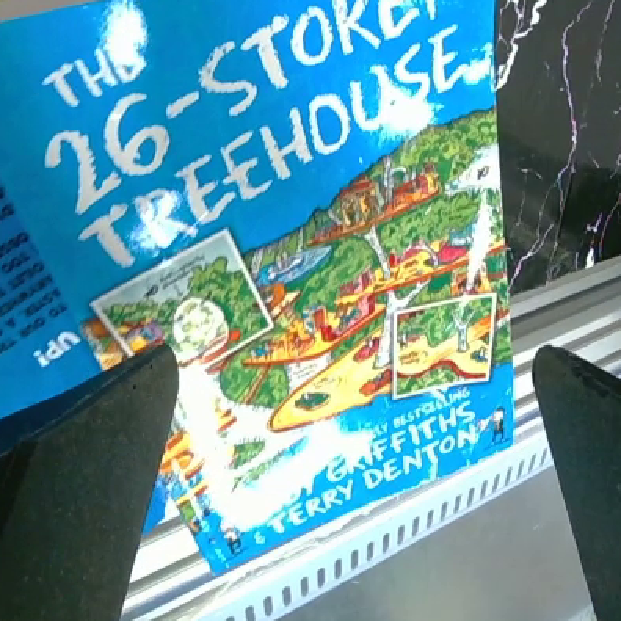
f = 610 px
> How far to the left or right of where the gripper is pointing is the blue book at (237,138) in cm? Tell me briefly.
2.9 cm left, approximately.
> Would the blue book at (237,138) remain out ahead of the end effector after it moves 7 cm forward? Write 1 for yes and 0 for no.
0
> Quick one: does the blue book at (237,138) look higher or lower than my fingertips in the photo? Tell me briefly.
The blue book at (237,138) is higher in the photo.
